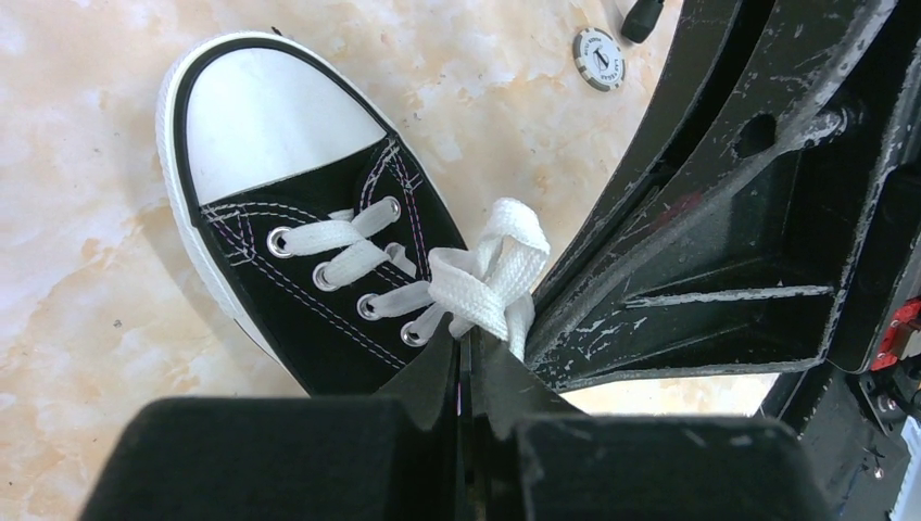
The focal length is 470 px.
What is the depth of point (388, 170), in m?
0.170
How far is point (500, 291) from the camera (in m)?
0.116
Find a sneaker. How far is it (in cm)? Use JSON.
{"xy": [312, 214], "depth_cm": 14.6}
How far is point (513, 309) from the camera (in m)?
0.118
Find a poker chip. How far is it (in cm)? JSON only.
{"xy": [596, 49], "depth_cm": 28.4}
